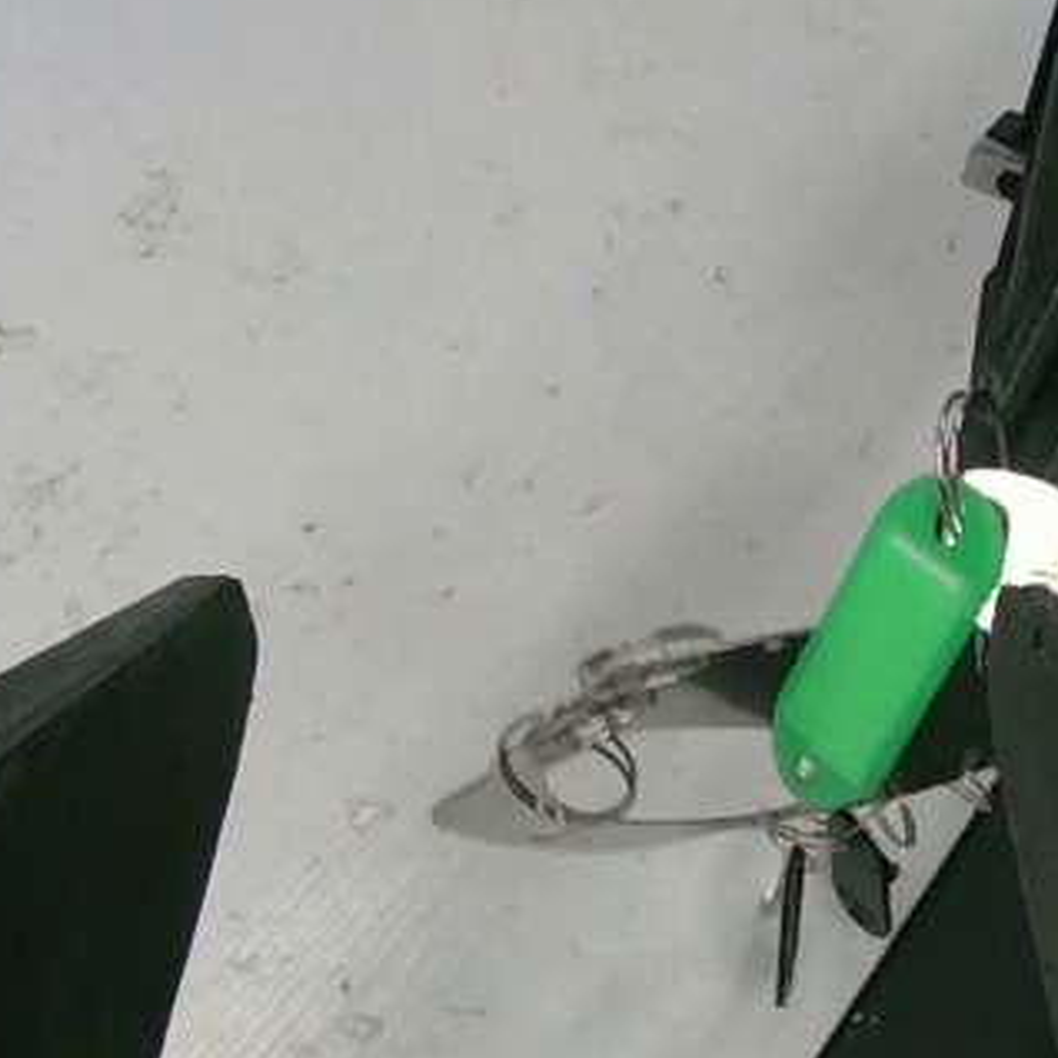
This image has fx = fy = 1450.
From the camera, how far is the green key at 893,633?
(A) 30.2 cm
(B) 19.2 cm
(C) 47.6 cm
(B) 19.2 cm
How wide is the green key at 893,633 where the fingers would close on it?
1.8 cm
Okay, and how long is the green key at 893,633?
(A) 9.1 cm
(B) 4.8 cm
(B) 4.8 cm
